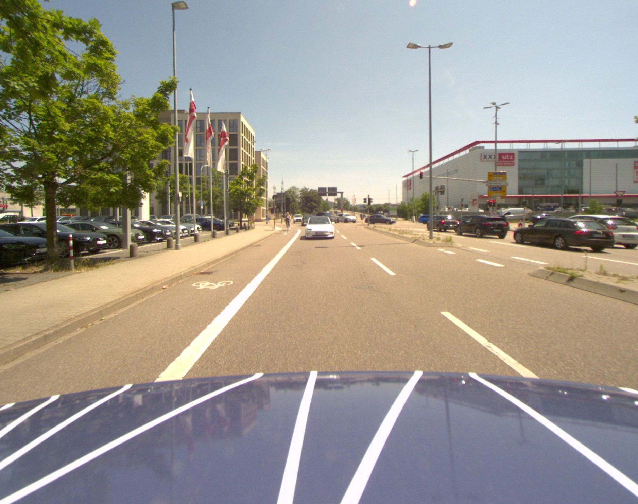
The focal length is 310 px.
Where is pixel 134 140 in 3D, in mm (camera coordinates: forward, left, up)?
(8793, 5513, 3302)

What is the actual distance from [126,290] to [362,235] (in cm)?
1736

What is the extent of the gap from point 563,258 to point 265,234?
18.1m

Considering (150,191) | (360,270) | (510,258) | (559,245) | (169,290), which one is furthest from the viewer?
(559,245)

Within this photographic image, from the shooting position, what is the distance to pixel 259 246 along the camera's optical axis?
670 inches

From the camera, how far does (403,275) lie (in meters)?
8.43

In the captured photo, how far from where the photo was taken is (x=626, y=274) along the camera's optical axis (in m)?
8.44

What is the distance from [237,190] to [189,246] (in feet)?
51.8

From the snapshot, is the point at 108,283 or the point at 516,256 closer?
the point at 108,283

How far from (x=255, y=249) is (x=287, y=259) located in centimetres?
413

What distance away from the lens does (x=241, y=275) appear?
29.3 feet

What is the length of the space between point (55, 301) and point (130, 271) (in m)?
2.95

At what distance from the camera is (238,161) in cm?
7298

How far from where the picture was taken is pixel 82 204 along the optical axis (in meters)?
10.6

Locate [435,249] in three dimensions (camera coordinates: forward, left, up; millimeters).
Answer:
(13727, -5067, 173)

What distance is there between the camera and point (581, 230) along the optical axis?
13.0m

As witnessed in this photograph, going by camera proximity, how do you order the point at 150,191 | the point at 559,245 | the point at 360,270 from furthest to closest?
the point at 559,245, the point at 150,191, the point at 360,270

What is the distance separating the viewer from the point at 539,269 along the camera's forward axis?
9.03 meters

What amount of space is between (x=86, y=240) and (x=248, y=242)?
300 inches

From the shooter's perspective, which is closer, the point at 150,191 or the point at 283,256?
the point at 150,191

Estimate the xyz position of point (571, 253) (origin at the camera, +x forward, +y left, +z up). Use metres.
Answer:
(13.53, -10.81, 0.01)

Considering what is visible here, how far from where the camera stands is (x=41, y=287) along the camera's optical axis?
689cm

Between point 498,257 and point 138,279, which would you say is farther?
point 498,257
